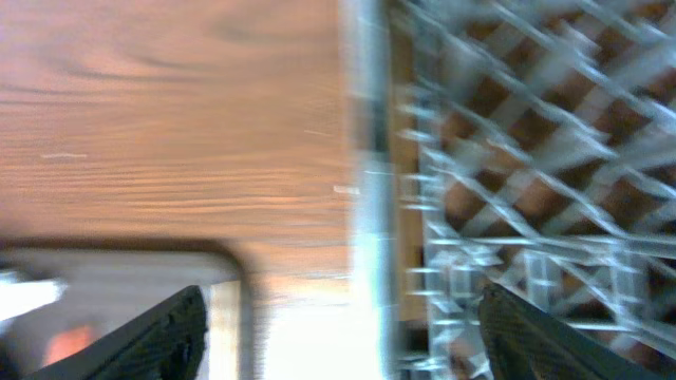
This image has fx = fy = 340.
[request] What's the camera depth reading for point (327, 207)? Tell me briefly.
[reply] Around 28.3 cm.
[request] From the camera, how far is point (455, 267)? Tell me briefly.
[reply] Maybe 24.5 cm.
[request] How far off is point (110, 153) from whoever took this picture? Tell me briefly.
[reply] It's about 33.3 cm away.
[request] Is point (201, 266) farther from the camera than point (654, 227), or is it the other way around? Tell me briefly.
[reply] My answer is point (201, 266).
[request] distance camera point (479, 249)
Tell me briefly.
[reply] About 24.3 cm.
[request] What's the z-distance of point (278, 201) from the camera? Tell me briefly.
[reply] 29.3 cm from the camera.
